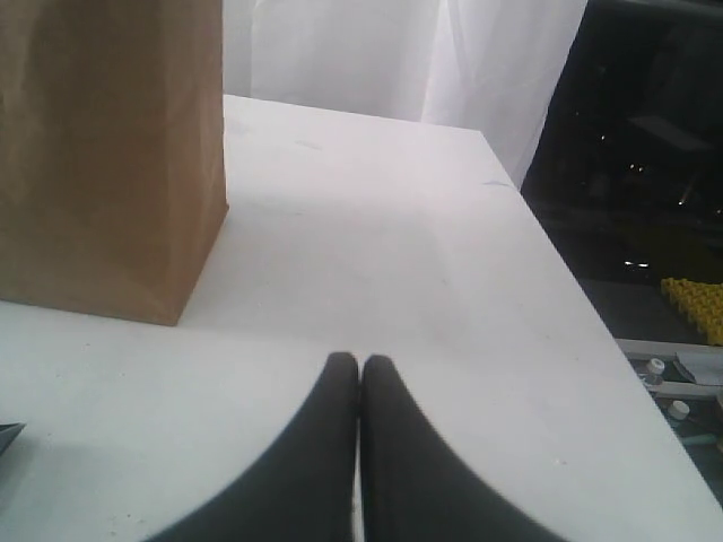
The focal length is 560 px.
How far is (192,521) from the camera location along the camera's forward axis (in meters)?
0.061

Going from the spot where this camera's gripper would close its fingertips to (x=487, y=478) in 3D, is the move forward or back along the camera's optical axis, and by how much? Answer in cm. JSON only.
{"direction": "forward", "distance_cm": 18.6}

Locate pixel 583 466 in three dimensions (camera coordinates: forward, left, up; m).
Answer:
(0.323, -0.129, -0.126)

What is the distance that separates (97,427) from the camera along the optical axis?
29.6 centimetres

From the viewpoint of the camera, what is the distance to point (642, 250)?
1999mm

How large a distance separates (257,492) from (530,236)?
0.511 meters

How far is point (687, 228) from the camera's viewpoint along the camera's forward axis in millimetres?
2196

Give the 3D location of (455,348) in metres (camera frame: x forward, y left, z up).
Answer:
(0.391, -0.068, -0.071)

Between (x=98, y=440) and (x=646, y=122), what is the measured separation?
216.8cm

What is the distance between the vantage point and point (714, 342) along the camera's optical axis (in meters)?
1.591

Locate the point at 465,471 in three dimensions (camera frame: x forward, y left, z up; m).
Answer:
(0.075, -0.014, -0.030)

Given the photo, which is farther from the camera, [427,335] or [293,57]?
[293,57]

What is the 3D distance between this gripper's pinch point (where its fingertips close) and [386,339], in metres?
0.271

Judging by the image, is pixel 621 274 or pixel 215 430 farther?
pixel 621 274

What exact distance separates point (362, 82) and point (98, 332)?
56.3 cm

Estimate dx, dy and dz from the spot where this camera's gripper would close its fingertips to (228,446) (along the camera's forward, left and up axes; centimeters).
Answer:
(17.8, 6.9, -7.4)

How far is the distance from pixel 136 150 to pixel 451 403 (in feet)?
0.777

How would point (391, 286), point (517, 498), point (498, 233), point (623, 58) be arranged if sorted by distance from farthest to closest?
1. point (623, 58)
2. point (498, 233)
3. point (391, 286)
4. point (517, 498)

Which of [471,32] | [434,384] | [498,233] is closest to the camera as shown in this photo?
[434,384]

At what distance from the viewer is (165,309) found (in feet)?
1.182

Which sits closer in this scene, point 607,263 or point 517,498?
point 517,498

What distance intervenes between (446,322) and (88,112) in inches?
10.62

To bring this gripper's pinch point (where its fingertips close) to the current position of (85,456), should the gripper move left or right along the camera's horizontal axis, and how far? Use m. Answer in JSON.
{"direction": "left", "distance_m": 0.137}

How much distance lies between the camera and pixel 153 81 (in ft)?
0.939

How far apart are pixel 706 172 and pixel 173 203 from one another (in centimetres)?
239.9

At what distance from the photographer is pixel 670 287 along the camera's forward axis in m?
1.774

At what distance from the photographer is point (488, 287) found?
1.512ft
